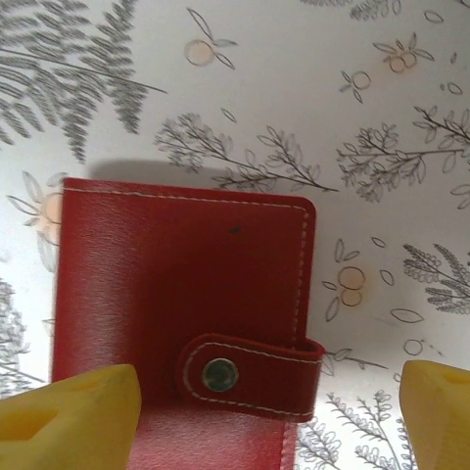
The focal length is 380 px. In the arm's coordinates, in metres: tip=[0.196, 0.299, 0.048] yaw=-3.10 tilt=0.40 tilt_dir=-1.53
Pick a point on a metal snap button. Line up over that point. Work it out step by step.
Metal snap button: pixel (220, 374)
Spot straight below the gripper: (270, 375)
Offset right in the picture ~ -0.013 m
Offset up in the picture ~ 0.001 m
Picture right, in the arm's axes = (cos(yaw), sin(yaw)) = (cos(-3.10), sin(-3.10)) = (-0.999, -0.042)
Picture up, in the arm's axes = (-sin(yaw), cos(yaw)) = (0.042, -0.999)
Move = offset right * picture right + offset up * picture up = -0.013 * (-0.999, -0.042) + 0.001 * (0.042, -0.999) = (0.013, 0.000) m
New position = tip + move = (0.196, 0.299) + (0.013, 0.000) = (0.209, 0.299) m
Length of the move = sqrt(0.013**2 + 0.000**2) = 0.013 m
Lined up before moving (within 0.02 m)? 0.013 < 0.02, so yes
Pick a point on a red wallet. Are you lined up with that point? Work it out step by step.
Red wallet: pixel (183, 283)
Spot straight below the gripper: (270, 375)
Offset right in the picture ~ -0.022 m
Offset up in the picture ~ 0.023 m
Picture right, in the arm's axes = (cos(yaw), sin(yaw)) = (cos(-3.10), sin(-3.10)) = (-0.999, -0.042)
Picture up, in the arm's axes = (-sin(yaw), cos(yaw)) = (0.042, -0.999)
Move = offset right * picture right + offset up * picture up = -0.022 * (-0.999, -0.042) + 0.023 * (0.042, -0.999) = (0.023, -0.022) m
New position = tip + move = (0.196, 0.299) + (0.023, -0.022) = (0.219, 0.277) m
Length of the move = sqrt(0.023**2 + (-0.022)**2) = 0.032 m
Lined up (within 0.02 m)? 0.032 >= 0.02, so no
